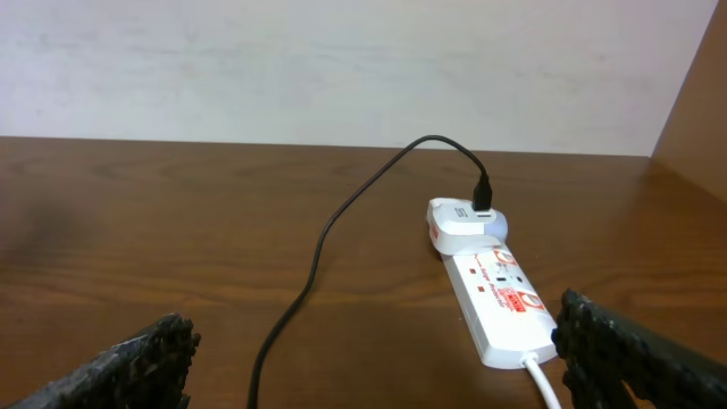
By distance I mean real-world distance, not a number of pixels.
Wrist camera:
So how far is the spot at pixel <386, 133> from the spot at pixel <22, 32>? 54 centimetres
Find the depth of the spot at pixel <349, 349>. 28 centimetres
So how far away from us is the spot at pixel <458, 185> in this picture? 52 centimetres
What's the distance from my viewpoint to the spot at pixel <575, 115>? 61 centimetres
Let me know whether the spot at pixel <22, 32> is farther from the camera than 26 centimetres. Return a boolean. true
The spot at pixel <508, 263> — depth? 34 centimetres
